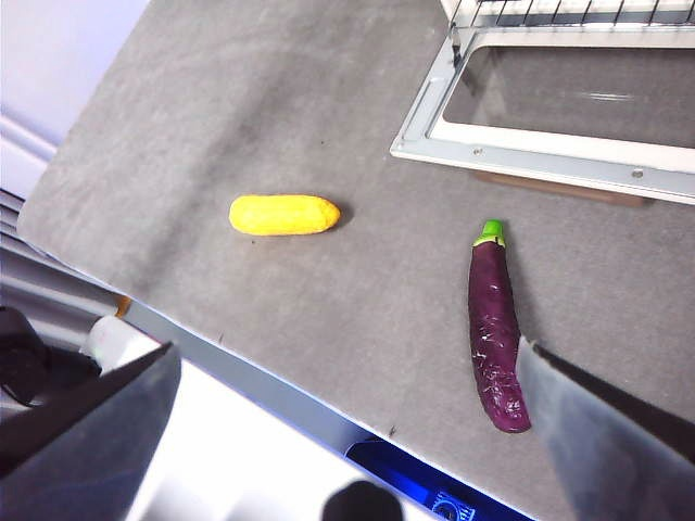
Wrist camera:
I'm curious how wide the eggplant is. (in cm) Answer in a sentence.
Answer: To fit around the eggplant, the fingers should spread 3.5 cm.
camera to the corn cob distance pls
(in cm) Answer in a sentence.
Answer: The distance between the lens and the corn cob is 49.0 cm.
